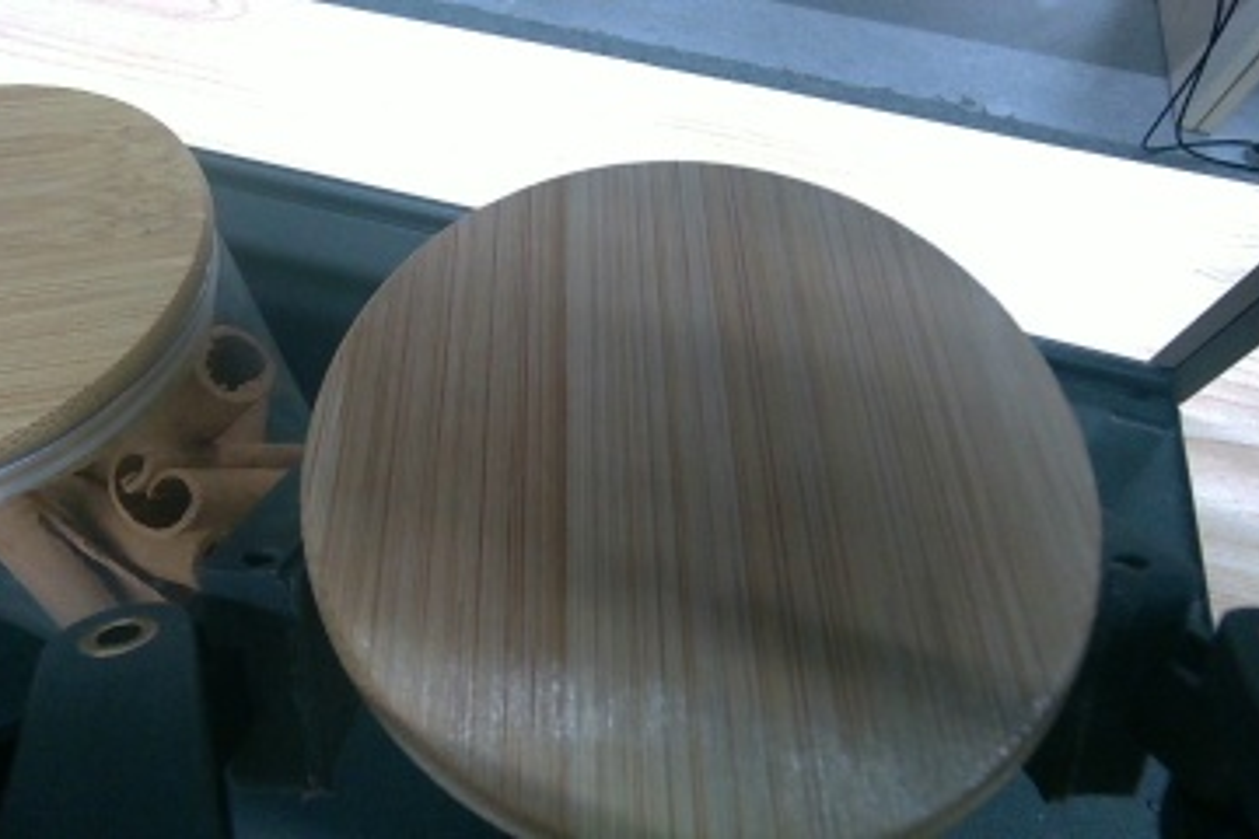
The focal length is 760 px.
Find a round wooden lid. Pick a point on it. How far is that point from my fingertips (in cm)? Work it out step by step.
Where the fingertips would meet: pixel (642, 463), depth ≈ 11.2 cm
Round wooden lid: pixel (701, 508), depth ≈ 5.8 cm
Ahead = object depth - fingertip depth = 5.8 - 11.2 = -5.4 cm
Right of the fingertips ≈ 0.0 cm
Down from the fingertips ≈ 0.0 cm
Distance = sqrt(ahead^2 + right^2 + down^2) = sqrt((-5.4)^2 + 0.0^2 + 0.0^2) = 5.4 cm
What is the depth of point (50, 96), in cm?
11.3
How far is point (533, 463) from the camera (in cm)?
6.0
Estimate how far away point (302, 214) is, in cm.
22.1
